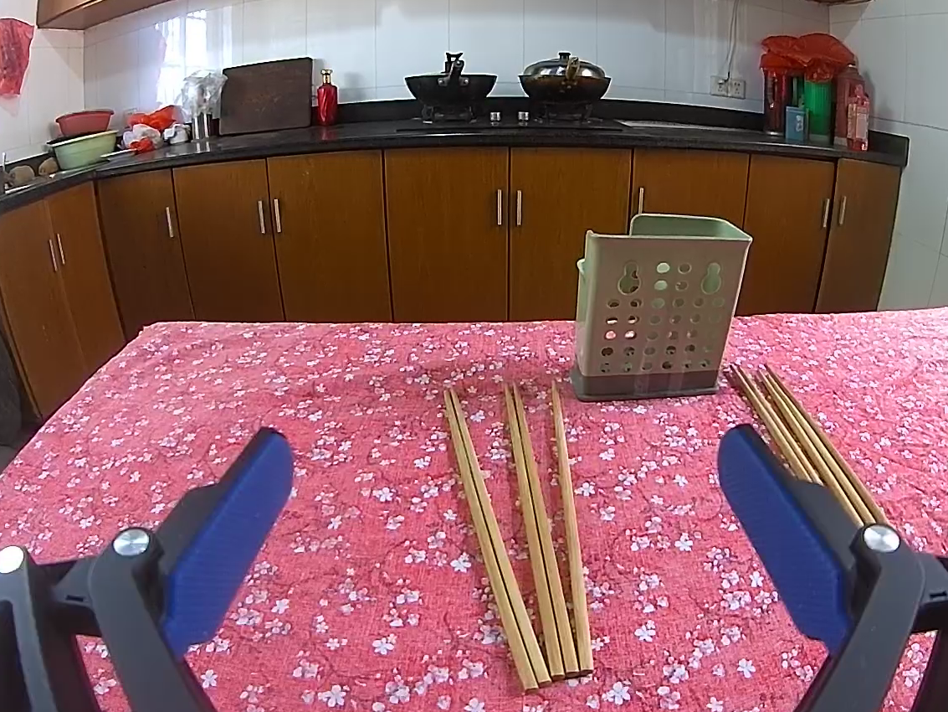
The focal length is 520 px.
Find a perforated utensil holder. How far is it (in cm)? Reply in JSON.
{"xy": [658, 290], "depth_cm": 38.3}
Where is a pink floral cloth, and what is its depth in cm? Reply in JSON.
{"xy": [360, 664], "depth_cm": 18.9}
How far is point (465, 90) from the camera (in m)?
1.585
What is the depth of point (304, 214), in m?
1.510
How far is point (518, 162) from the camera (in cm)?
150.1
